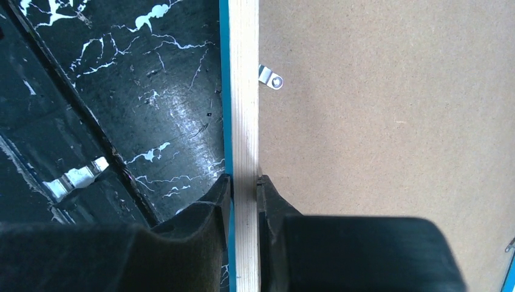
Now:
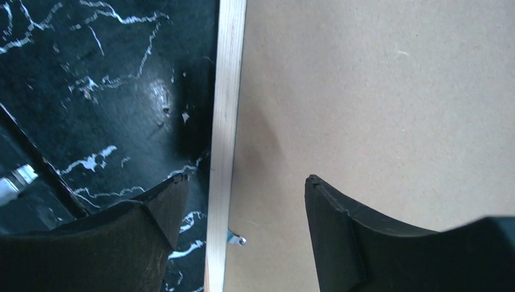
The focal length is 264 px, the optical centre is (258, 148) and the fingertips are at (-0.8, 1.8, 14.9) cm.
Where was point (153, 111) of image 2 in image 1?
[200, 115]
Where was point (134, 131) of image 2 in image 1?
[185, 130]
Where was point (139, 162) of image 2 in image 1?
[187, 155]
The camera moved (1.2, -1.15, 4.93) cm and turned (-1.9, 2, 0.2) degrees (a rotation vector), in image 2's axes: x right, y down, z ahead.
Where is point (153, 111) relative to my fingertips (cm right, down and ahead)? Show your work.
Match in image 1: (200, 115)
Lens distortion: small
Corrected for the turn = (200, 115) rotated by (1.9, -2, -0.2) degrees = (190, 106)
Parallax in x = 190 - 153 = 37 px
Pixels from centre = 190 - 258 = -68 px
Depth = (focal length * move right - pixels from centre * move ahead) / parallax = (264 * 1.2 - (-68) * 4.93) / 37 = (316.8 - (-335.24)) / 37 = 652.04 / 37 = 17.6 cm
Right of the camera = (x - centre x) * depth / focal length = (153 - 258) * 17.6 / 264 = -7.0 cm
Down from the camera = (y - centre y) * depth / focal length = (111 - 148) * 17.6 / 264 = -2.5 cm
From the fingertips = (right, down, depth) - fingertips = (-7.0, -2.5, 17.6) - (-0.8, 1.8, 14.9) = (-6.2, -4.3, 2.7) cm
Between the fingers? no
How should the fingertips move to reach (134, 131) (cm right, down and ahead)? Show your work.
Match in image 1: (185, 130)
Lens distortion: small
Corrected for the turn = (185, 130) rotated by (1.9, -2, -0.2) degrees = (175, 121)
Parallax in x = 175 - 134 = 41 px
Pixels from centre = 175 - 258 = -83 px
Depth = (focal length * move right - pixels from centre * move ahead) / parallax = (264 * 1.2 - (-83) * 4.93) / 41 = (316.8 - (-409.19)) / 41 = 725.99 / 41 = 17.7 cm
Right of the camera = (x - centre x) * depth / focal length = (134 - 258) * 17.7 / 264 = -8.3 cm
Down from the camera = (y - centre y) * depth / focal length = (131 - 148) * 17.7 / 264 = -1.1 cm
From the fingertips = (right, down, depth) - fingertips = (-8.3, -1.1, 17.7) - (-0.8, 1.8, 14.9) = (-7.5, -2.9, 2.8) cm
Between the fingers? no
